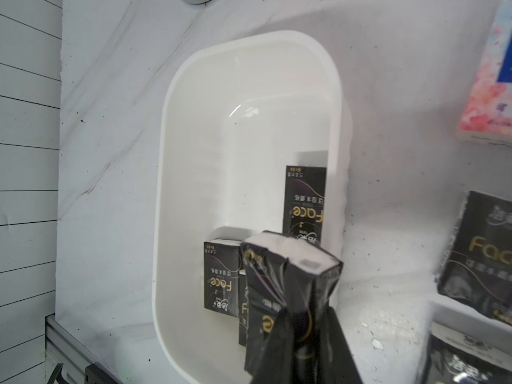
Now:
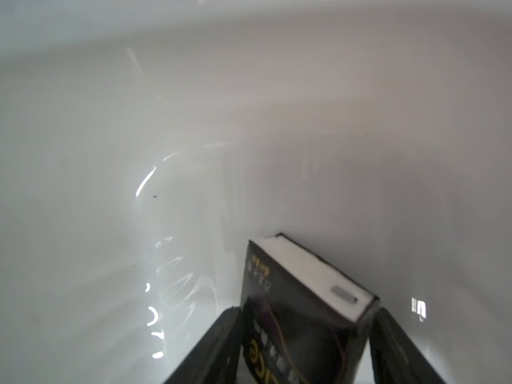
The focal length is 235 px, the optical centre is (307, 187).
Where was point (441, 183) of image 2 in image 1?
[359, 120]
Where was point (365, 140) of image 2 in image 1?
[329, 99]
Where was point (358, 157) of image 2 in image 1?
[325, 107]
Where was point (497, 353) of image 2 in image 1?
[381, 211]
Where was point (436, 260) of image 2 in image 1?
[355, 158]
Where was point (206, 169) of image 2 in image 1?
[263, 111]
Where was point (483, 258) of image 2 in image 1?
[376, 158]
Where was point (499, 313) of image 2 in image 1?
[382, 188]
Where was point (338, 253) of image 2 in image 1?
[312, 153]
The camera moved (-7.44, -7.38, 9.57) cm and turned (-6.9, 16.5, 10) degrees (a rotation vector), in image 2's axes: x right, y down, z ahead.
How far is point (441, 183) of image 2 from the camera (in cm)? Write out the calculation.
Same point in image 1: (359, 120)
Lens distortion: small
Without the rotation = (359, 120) rotated by (6.9, -16.5, -10) degrees = (276, 87)
Parallax in x = 276 - 441 = -165 px
Pixels from centre = 276 - 307 = -31 px
Depth = (focal length * move right - pixels from centre * move ahead) / parallax = (235 * (-7.44) - (-31) * 9.57) / (-165) = (-1748.4 - (-296.67)) / (-165) = -1451.73 / (-165) = 8.8 cm
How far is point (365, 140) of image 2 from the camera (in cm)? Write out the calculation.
Same point in image 1: (329, 99)
Lens distortion: small, but non-square pixels can throw off triangulation
Depth: about 9.0 cm
